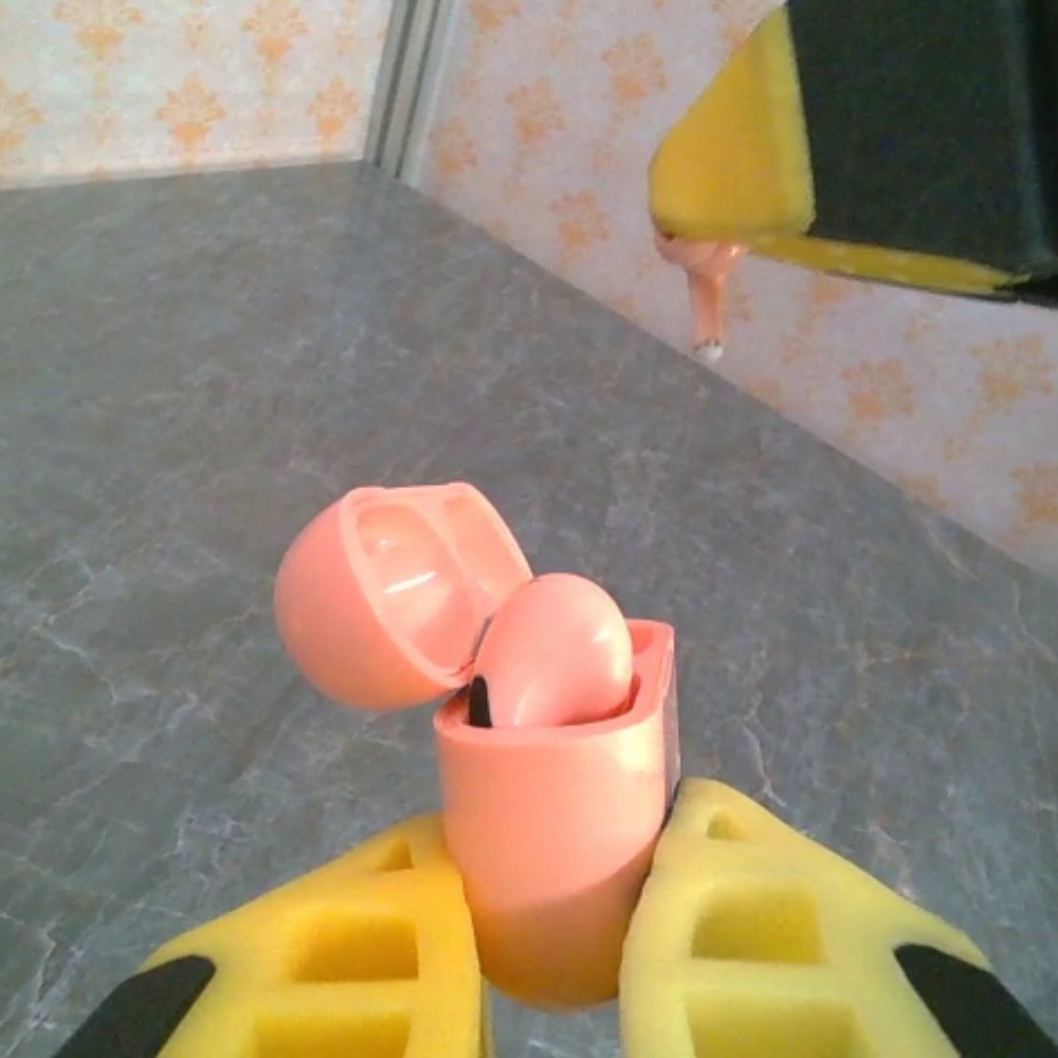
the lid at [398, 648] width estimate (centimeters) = 2.0
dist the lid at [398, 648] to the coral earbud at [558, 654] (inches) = 0.6
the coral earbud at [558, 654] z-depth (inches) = 3.2
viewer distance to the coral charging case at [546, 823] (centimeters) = 7.3
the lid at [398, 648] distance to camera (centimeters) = 7.6
